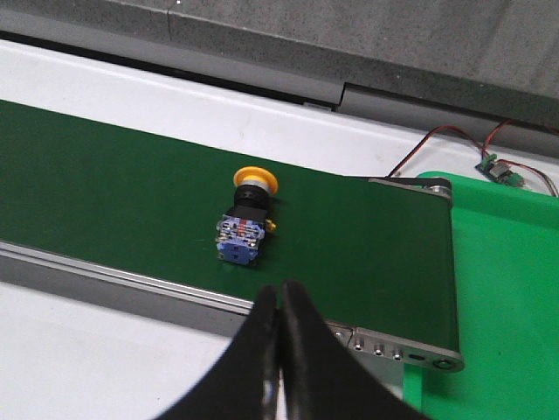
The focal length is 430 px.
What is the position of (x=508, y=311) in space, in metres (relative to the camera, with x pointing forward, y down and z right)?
(0.389, 0.100, 0.204)

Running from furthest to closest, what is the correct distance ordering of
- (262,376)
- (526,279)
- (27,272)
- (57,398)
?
(526,279), (27,272), (57,398), (262,376)

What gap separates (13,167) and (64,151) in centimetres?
4.1

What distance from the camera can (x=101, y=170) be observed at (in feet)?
1.22

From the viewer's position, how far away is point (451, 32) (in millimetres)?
520

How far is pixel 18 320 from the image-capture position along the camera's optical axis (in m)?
0.35

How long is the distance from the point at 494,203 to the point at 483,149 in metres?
0.09

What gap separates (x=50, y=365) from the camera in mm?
331

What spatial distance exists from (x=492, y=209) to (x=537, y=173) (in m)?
0.08

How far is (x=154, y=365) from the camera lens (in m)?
0.34

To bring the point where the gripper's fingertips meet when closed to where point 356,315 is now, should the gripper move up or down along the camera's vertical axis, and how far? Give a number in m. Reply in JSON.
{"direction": "down", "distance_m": 0.051}

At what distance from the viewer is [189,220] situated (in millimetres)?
347

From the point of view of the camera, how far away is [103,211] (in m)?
0.34

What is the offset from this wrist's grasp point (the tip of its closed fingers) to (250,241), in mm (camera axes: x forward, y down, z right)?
(193, -3, -24)

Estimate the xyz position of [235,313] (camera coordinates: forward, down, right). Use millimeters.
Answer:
(322, 85, -36)

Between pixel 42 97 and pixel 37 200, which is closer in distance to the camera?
pixel 37 200

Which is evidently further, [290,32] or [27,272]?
[290,32]

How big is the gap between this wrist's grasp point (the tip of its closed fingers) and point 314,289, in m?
0.21

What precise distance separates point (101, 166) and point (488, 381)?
368mm

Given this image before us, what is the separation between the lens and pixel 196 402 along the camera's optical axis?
0.06m

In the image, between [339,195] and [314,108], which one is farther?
[314,108]

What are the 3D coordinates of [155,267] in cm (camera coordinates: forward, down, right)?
(31.9, 4.9, -9.5)

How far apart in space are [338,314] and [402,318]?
46mm

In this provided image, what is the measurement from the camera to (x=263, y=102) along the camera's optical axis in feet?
1.79

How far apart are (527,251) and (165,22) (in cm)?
46.3

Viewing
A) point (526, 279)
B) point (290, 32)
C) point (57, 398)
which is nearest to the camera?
point (57, 398)

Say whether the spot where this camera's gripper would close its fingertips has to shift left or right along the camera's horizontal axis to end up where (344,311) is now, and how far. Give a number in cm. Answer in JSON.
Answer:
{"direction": "right", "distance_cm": 4.4}
